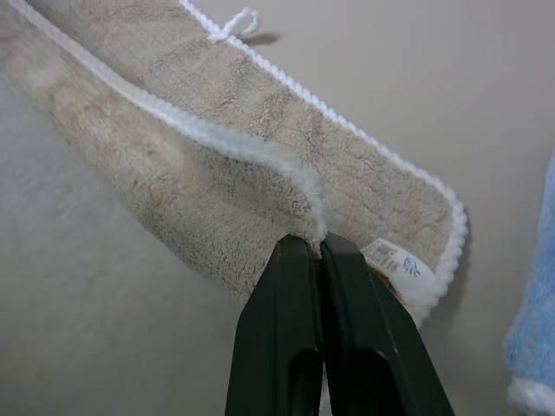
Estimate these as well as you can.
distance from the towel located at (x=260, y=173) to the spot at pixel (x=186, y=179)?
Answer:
3.6 cm
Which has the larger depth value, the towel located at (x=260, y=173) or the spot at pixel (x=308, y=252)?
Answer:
the towel located at (x=260, y=173)
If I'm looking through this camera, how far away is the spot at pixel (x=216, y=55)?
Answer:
19.8 cm
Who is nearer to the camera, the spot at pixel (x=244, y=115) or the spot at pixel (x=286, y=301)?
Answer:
the spot at pixel (x=286, y=301)
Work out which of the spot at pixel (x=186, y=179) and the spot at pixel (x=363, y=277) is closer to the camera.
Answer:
the spot at pixel (x=363, y=277)
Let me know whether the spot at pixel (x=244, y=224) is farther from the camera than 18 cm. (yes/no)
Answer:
no
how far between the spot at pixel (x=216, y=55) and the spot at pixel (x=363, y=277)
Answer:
17.2 cm
